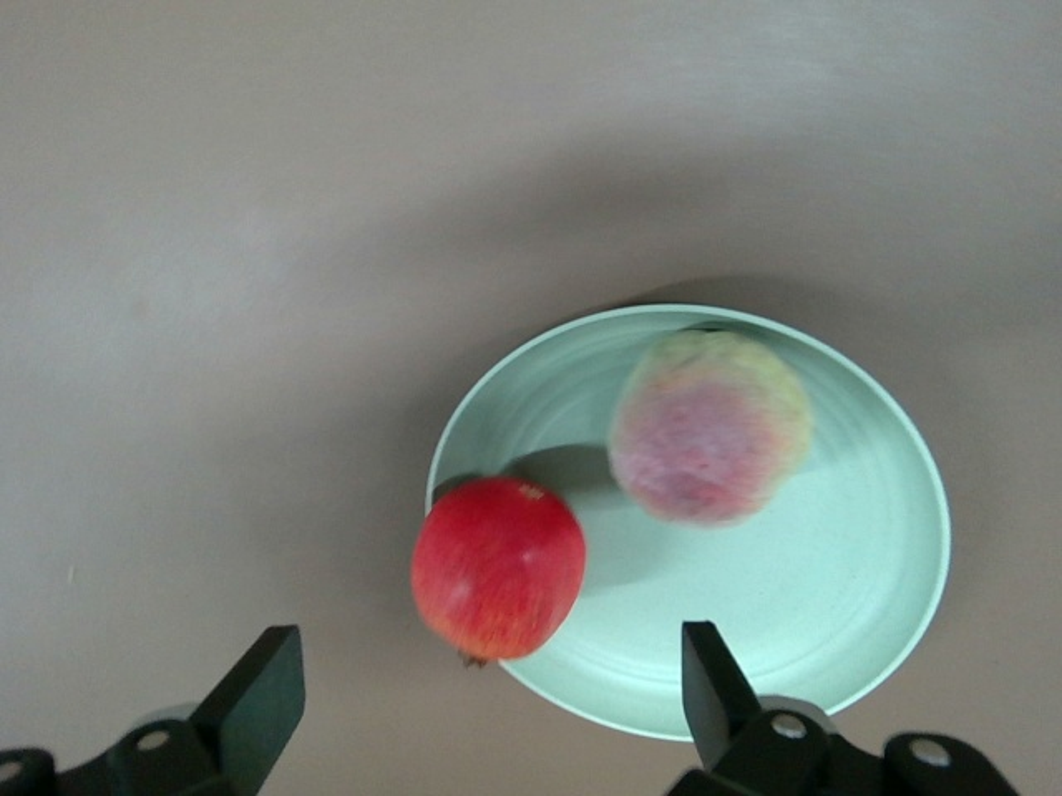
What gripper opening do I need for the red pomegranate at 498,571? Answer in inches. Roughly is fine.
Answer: 3in
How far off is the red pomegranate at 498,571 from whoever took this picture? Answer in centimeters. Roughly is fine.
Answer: 27cm
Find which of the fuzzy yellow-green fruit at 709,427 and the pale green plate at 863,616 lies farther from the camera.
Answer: the pale green plate
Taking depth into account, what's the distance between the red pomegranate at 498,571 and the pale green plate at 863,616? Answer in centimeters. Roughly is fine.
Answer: 17cm
